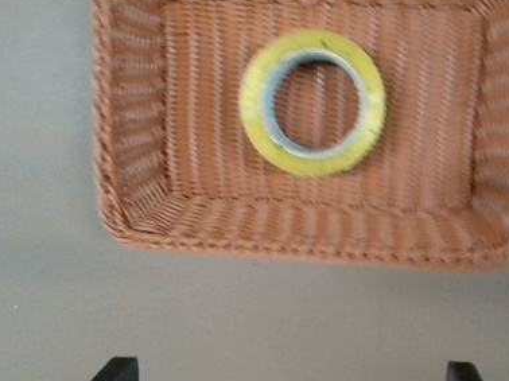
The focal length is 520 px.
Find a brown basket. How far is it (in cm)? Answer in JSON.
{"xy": [449, 12], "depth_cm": 43.8}
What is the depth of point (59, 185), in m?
0.479
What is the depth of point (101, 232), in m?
0.484
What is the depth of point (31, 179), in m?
0.480
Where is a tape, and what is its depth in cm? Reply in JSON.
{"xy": [275, 59], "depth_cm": 40.4}
